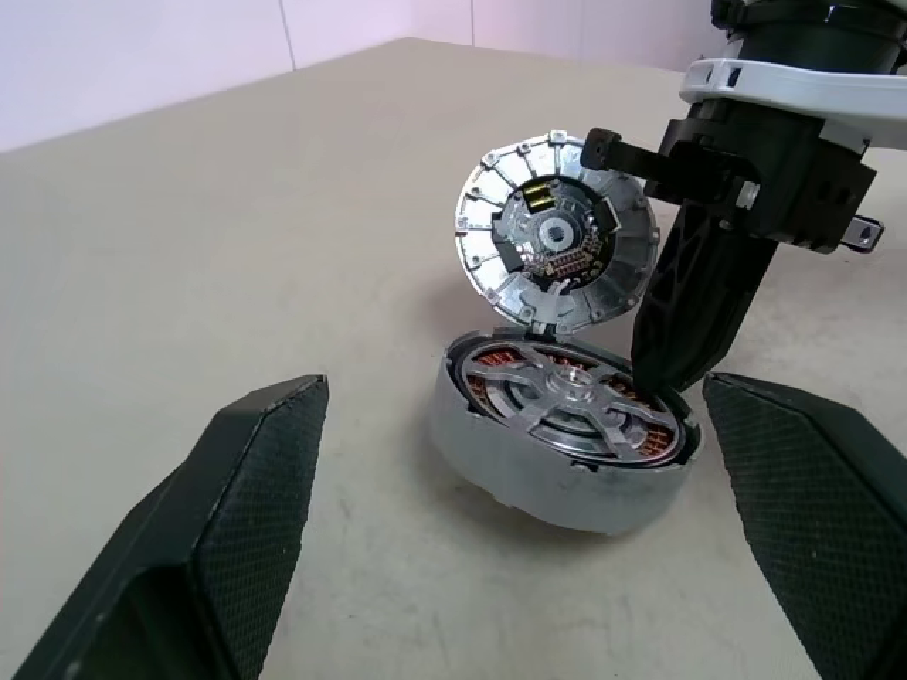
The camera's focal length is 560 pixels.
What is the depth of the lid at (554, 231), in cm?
21.6
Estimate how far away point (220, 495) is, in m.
0.06
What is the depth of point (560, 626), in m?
0.16
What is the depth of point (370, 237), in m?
0.34
